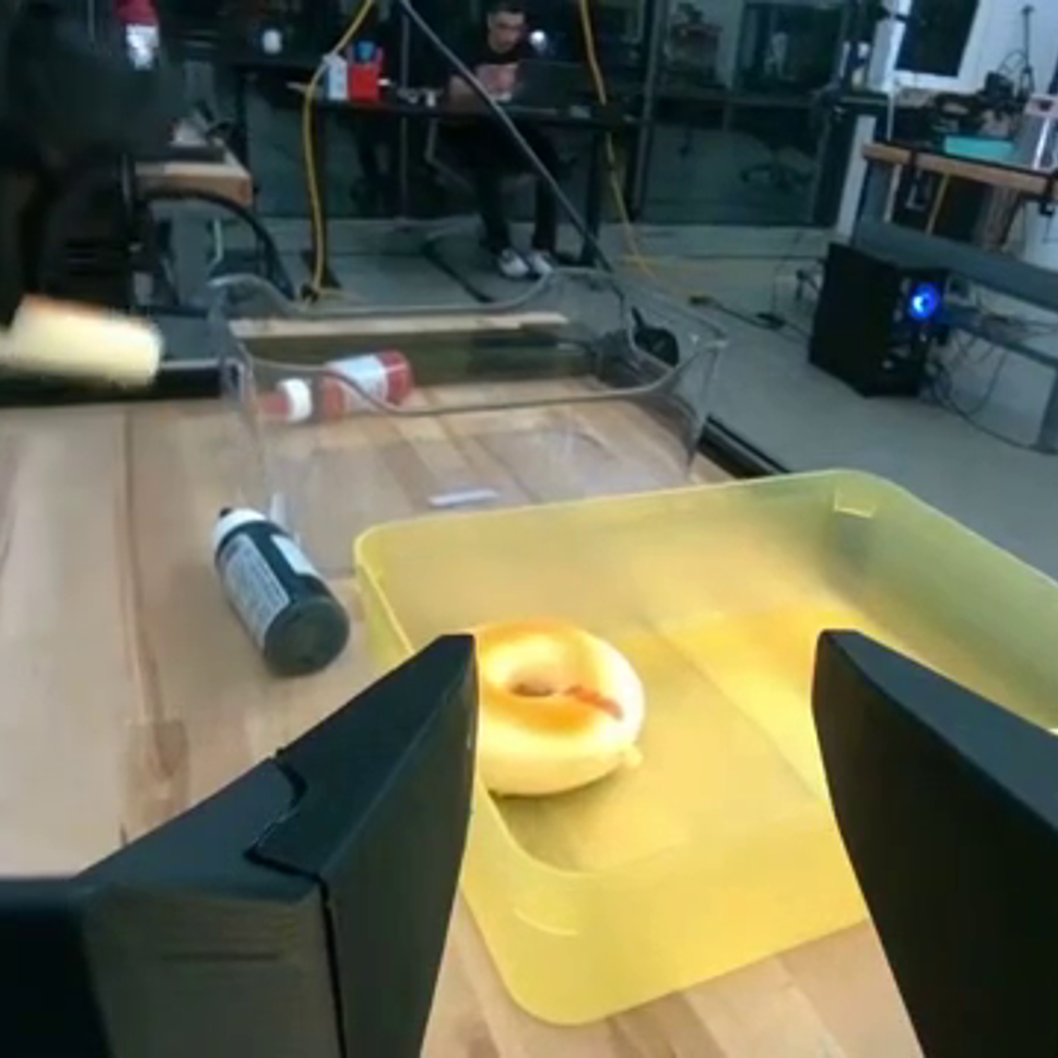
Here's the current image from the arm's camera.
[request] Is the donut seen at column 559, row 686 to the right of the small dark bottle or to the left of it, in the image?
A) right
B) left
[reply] A) right
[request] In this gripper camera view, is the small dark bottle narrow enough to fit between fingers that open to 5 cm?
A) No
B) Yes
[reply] B) Yes
